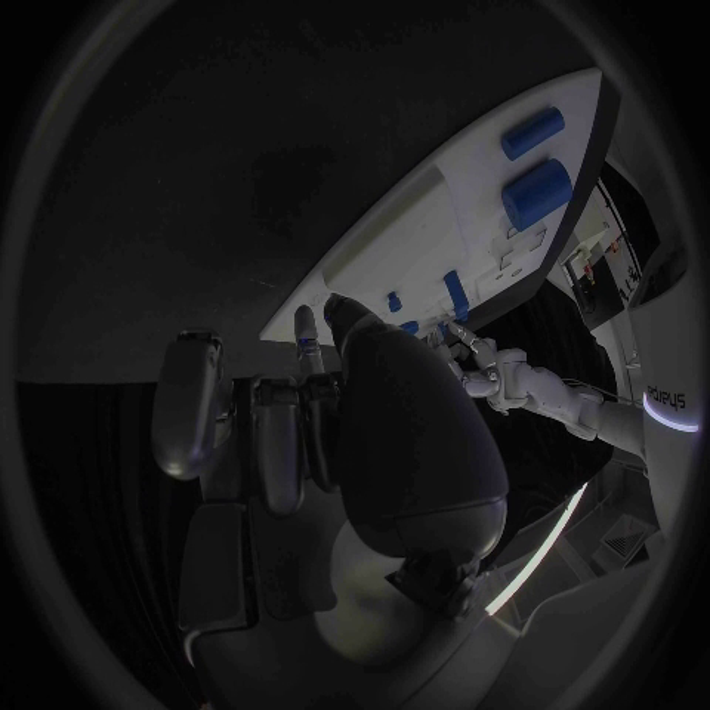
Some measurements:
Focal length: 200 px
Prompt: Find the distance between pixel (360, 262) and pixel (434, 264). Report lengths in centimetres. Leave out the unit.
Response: 8.1

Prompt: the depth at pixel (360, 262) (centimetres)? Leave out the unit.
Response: 13.8

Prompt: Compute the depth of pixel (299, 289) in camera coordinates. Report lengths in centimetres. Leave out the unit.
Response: 16.8

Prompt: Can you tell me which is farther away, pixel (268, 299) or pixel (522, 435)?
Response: pixel (522, 435)

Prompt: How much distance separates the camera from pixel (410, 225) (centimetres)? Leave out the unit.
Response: 11.9

